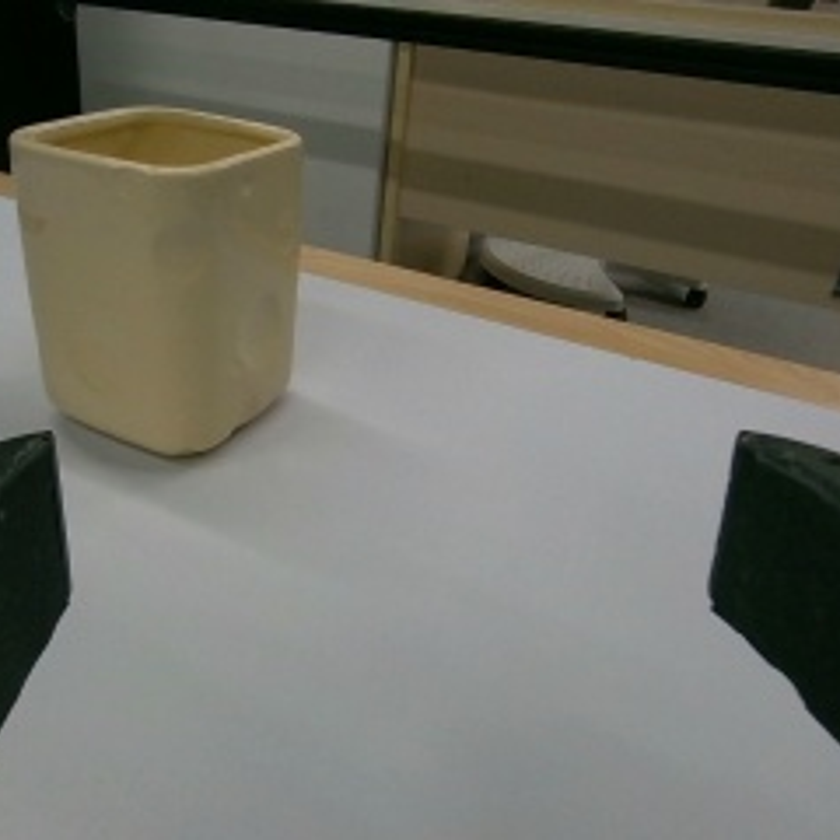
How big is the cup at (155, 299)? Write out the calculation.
Actual size ≈ 13.6 cm
Edges: (155, 110), (155, 449)
Size in the image = 449 - 110 = 339 px
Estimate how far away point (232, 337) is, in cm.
26.8
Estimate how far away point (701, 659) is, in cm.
21.9
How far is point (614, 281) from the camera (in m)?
2.05
